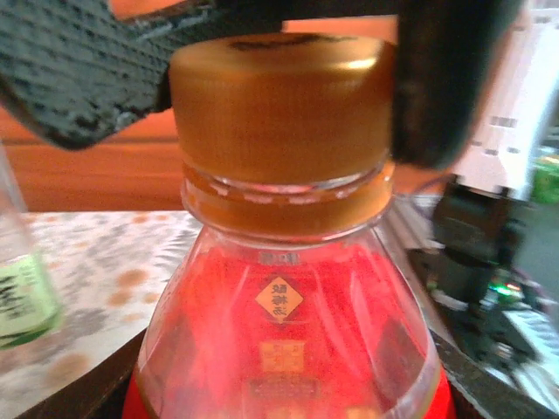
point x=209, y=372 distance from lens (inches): 2.4
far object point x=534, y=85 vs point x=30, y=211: point x=30, y=211
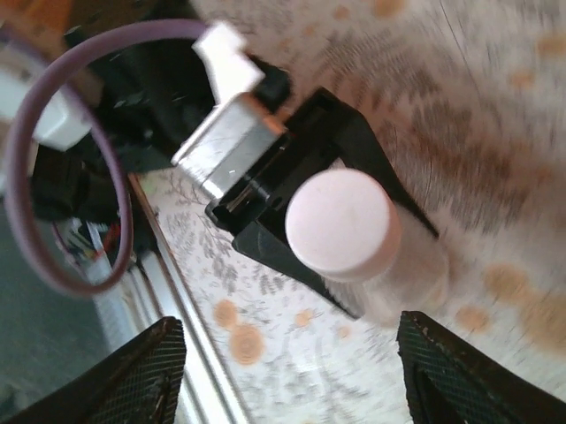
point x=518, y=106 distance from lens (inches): 12.0
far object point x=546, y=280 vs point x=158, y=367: point x=546, y=280
